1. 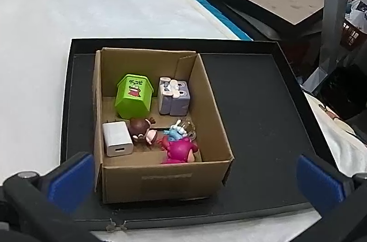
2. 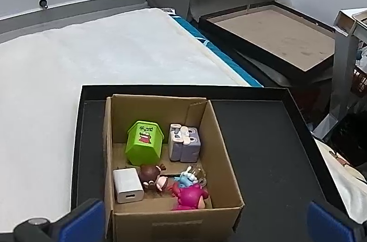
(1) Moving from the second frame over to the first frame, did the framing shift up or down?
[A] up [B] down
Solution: B
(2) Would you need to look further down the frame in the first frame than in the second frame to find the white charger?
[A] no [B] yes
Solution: A
